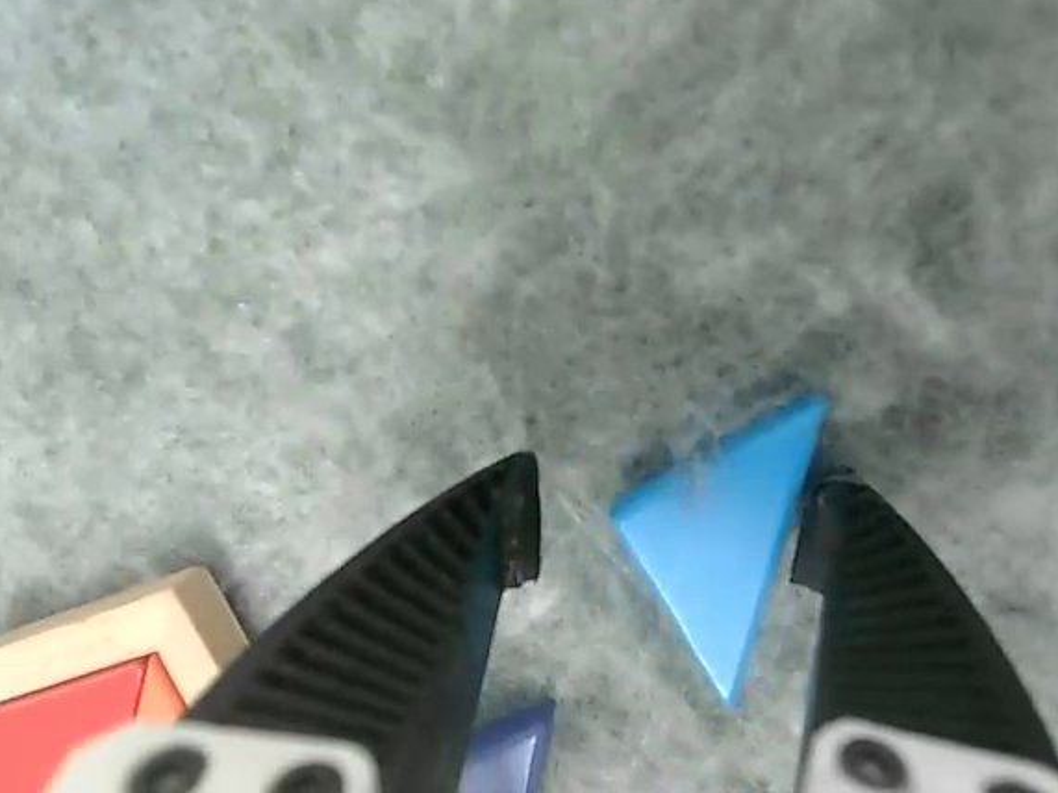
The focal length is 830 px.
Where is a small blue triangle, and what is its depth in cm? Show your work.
Position in the image: (719, 532)
Edges: (615, 501), (781, 553)
Size in pixels = sqrt((781 - 615)**2 + (553 - 501)**2) = 174 px
Physical size ~ 2.5 cm
Distance from the camera = focal length * physical size / size in pixels = 830 * 2.5 / 174 = 11.9 cm
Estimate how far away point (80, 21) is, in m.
0.125
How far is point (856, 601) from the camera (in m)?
0.097
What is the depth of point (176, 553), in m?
0.146
